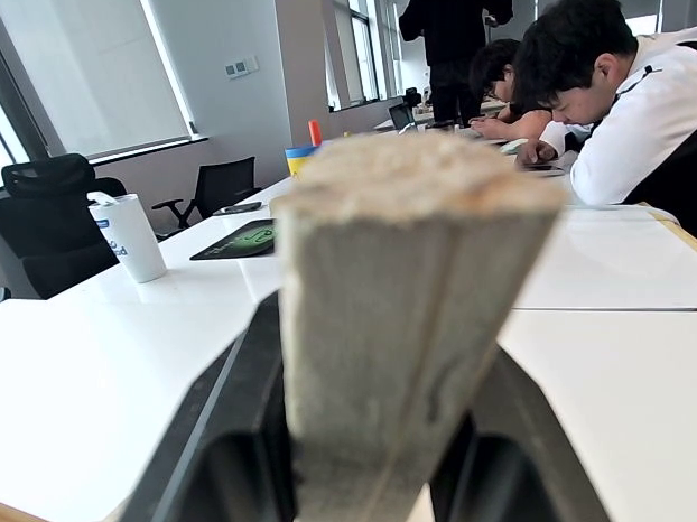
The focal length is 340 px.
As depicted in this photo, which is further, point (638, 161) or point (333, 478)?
point (638, 161)

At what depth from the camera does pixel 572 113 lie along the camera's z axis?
2.410ft

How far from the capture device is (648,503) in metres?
0.179

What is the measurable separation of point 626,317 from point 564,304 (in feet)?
0.171

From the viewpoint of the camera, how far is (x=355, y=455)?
0.190 feet

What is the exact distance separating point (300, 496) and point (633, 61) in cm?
92.7

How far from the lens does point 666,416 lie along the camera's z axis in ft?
0.724

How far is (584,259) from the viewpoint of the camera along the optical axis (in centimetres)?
41.2

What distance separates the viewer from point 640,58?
64.2 cm

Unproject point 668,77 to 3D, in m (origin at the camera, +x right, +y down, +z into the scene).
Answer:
(0.534, -0.306, 0.559)

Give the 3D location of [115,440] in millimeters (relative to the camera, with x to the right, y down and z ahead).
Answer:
(-208, 161, 301)

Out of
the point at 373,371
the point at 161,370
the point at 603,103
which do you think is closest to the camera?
the point at 373,371

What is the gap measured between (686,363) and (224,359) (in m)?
0.350

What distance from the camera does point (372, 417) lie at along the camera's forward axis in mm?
56

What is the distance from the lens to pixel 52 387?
1.293 ft

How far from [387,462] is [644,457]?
0.805ft

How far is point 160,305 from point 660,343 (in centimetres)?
61.1

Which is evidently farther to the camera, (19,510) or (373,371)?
(19,510)

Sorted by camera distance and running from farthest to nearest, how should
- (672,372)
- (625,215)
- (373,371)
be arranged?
(625,215), (672,372), (373,371)

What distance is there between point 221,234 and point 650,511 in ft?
2.649

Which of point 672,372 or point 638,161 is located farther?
point 638,161

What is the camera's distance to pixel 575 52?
673mm

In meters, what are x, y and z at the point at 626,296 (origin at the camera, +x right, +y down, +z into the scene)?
(0.281, 0.036, 0.335)
